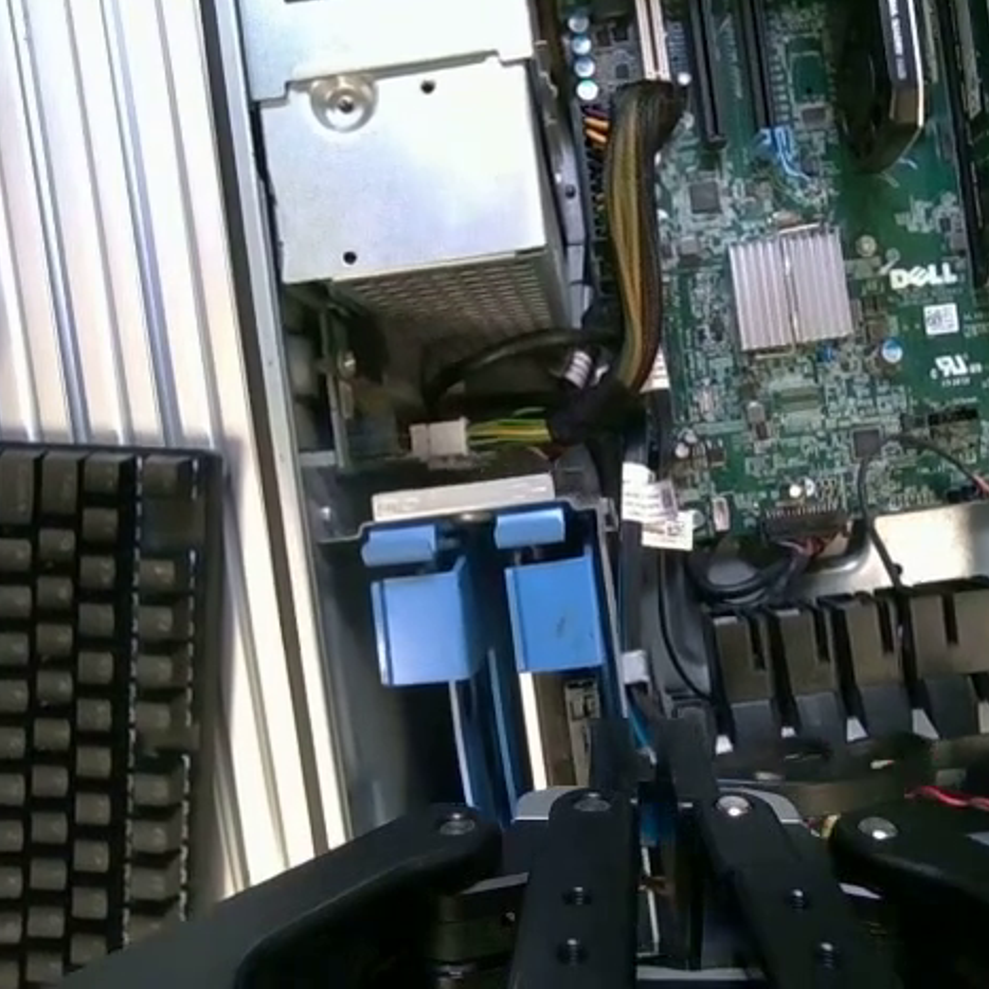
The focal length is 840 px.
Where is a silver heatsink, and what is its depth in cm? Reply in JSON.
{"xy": [790, 299], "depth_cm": 32.9}
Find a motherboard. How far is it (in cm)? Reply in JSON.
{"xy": [960, 214], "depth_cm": 33.4}
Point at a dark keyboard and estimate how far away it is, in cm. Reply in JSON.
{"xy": [62, 587], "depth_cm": 33.4}
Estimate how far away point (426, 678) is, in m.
0.204
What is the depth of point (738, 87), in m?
0.336
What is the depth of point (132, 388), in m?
0.369
